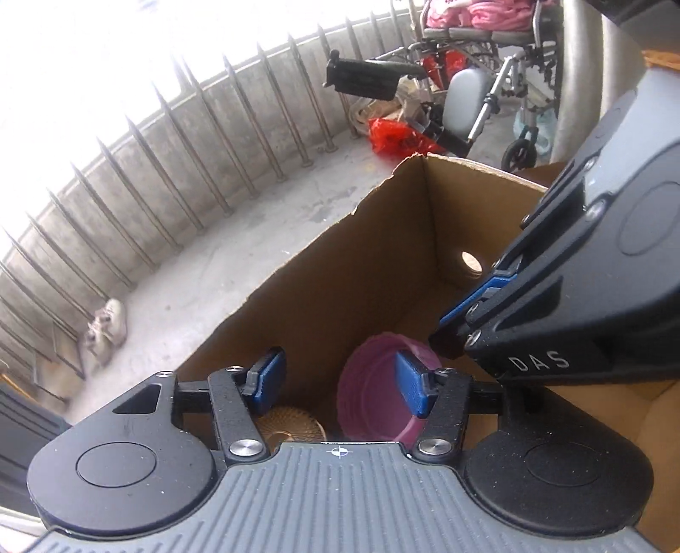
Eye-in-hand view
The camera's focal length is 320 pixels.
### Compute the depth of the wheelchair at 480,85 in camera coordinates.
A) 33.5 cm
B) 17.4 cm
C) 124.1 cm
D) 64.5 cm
D)

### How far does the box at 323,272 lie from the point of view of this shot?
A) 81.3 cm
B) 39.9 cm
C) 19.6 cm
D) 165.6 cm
C)

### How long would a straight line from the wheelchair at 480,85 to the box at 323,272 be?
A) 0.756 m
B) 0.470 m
A)

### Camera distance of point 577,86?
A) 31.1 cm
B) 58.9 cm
B)

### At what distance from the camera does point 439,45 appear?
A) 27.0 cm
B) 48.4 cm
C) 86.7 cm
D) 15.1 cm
C)

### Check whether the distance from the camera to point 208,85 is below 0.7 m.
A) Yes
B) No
B)

